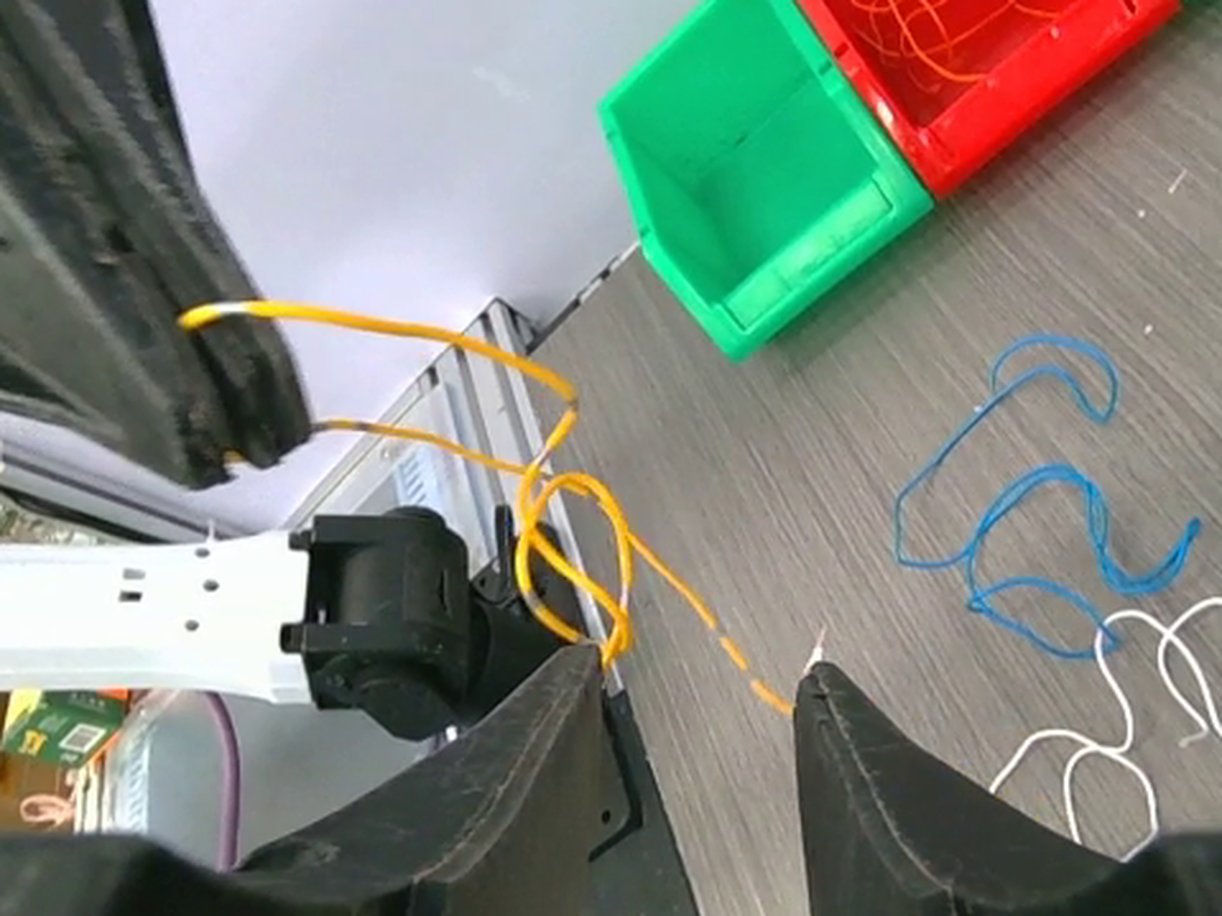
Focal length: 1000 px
For the green bin near (769, 184), the width is 11.8 centimeters.
The red bin near (960, 39) sits 49.4 centimeters from the camera.
From the lens, the green bin near (769, 184) is about 56.0 centimeters away.
